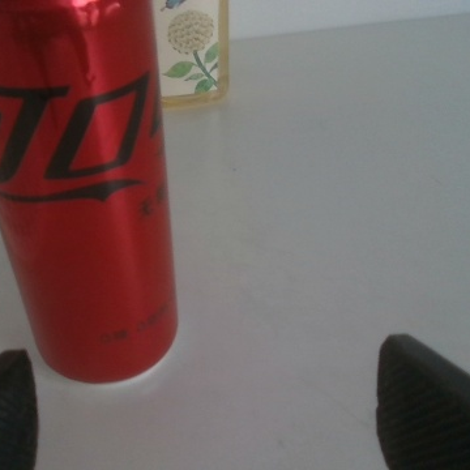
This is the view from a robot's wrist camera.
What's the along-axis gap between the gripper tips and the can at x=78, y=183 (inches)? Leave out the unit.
2.2
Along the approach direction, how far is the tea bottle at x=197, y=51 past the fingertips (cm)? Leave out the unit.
28.5
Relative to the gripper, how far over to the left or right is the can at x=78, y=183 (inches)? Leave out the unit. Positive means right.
-1.3
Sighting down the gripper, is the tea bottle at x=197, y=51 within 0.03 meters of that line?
no
